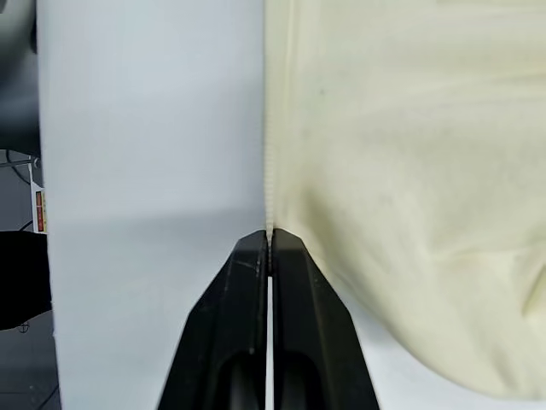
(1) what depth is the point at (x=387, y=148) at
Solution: The point at (x=387, y=148) sits about 9.3 cm away.
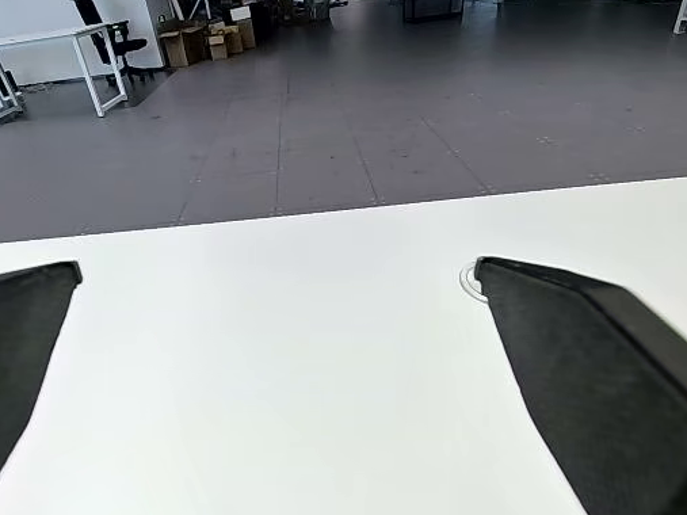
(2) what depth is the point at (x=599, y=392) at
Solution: The point at (x=599, y=392) sits about 6.4 cm away.
